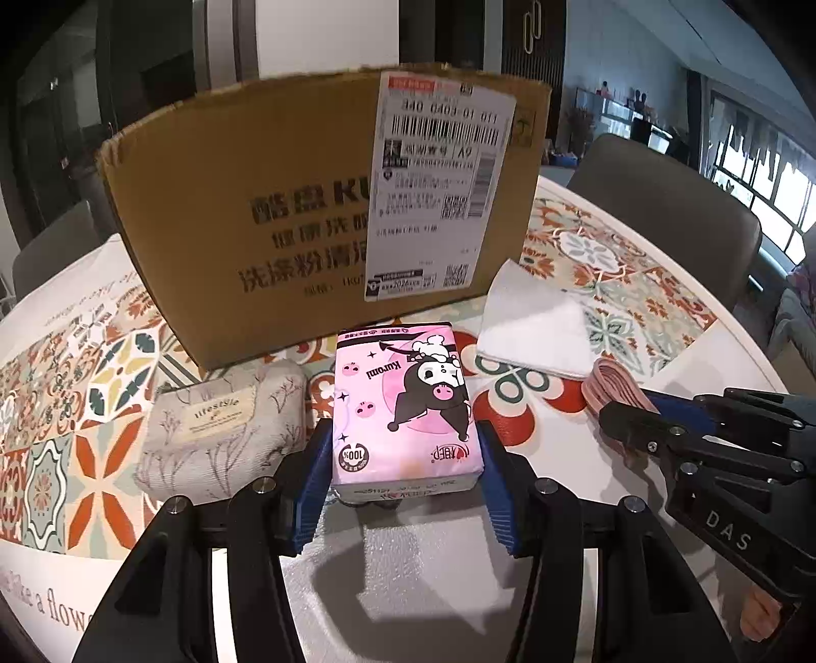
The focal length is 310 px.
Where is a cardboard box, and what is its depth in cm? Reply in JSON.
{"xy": [225, 185], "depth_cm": 10.3}
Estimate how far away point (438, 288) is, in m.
0.20
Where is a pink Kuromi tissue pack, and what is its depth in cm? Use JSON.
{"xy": [406, 438], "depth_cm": 10.3}
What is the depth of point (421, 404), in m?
0.11
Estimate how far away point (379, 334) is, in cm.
13.6
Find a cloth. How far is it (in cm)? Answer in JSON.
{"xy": [534, 325], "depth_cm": 19.3}
